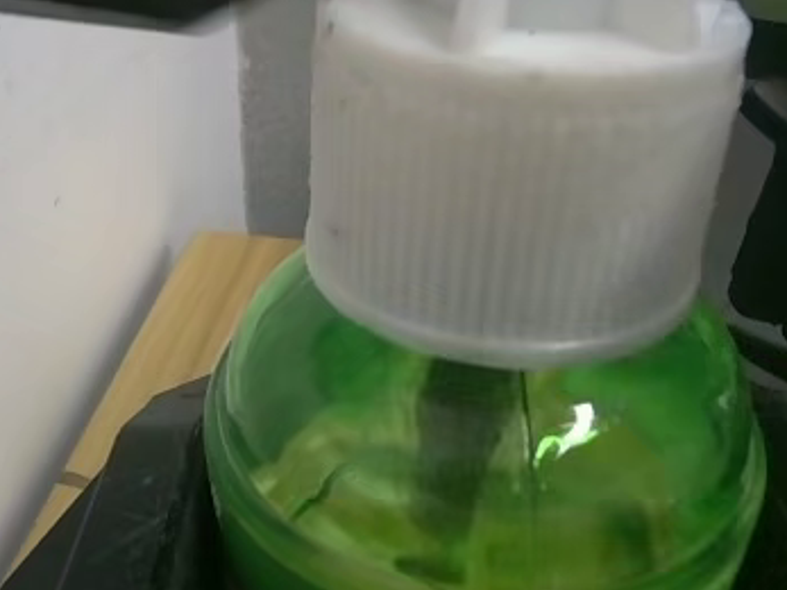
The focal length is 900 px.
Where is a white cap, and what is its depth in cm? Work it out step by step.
Location: (481, 89)
Opposite edges: (315, 57), (741, 77)
Size in the image = √((741 - 315)² + (77 - 57)²) = 426 px
Physical size ≈ 2.6 cm
Distance from the camera = focal length · physical size / size in the image = 900 · 2.6 / 426 = 5.5 cm
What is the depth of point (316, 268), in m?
0.063
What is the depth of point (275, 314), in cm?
6.8
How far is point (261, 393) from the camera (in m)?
0.065
